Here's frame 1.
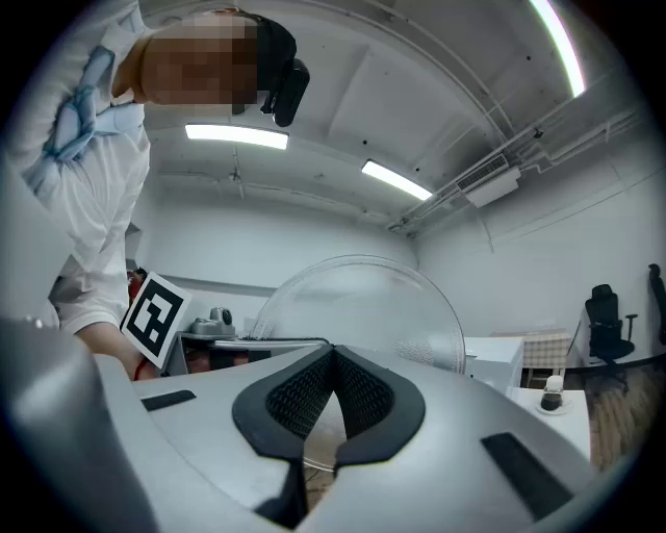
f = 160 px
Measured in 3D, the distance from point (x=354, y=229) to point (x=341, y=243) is 0.45 m.
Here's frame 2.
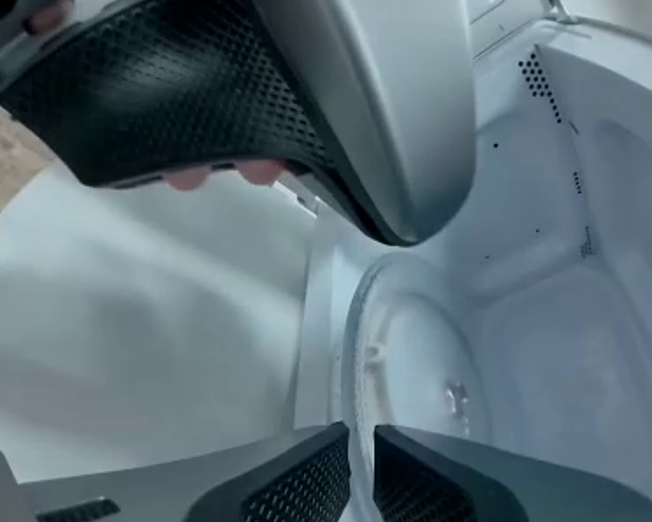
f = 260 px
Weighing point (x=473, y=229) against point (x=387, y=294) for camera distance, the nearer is point (x=387, y=294).
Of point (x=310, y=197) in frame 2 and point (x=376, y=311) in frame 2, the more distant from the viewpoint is point (x=310, y=197) in frame 2.
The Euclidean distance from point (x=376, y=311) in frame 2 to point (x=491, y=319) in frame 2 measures 0.22 m.
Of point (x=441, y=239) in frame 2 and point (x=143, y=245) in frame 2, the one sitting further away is point (x=441, y=239) in frame 2.
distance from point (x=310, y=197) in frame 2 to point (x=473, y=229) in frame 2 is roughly 0.17 m
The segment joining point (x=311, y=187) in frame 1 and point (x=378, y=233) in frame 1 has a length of 1.71 m.
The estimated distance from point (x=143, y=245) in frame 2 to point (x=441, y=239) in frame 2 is 0.26 m.
